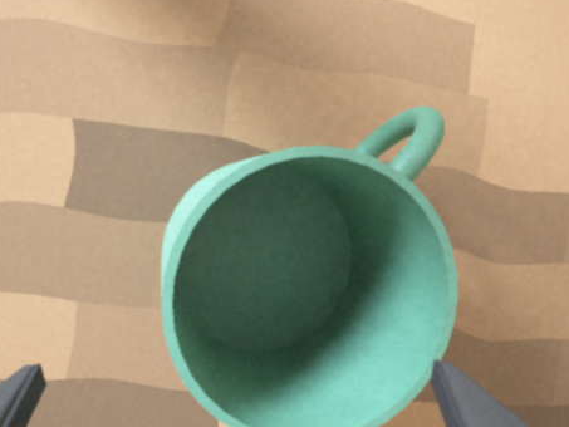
* **real distance the surface at (295, 373) to the mug near (312, 286):** 5 centimeters.
* **the mug near (312, 286) distance from viewpoint:** 26 centimeters.
* **depth reading for the surface at (397, 93):** 26 centimeters.
* **estimated depth of the surface at (295, 373):** 22 centimeters.
* **depth to the surface at (204, 10):** 24 centimeters.
* **the surface at (97, 34) observed depth:** 23 centimeters.
* **distance between the surface at (204, 10) and the surface at (97, 34):** 5 centimeters.
* **the surface at (387, 102) depth value:** 26 centimeters.
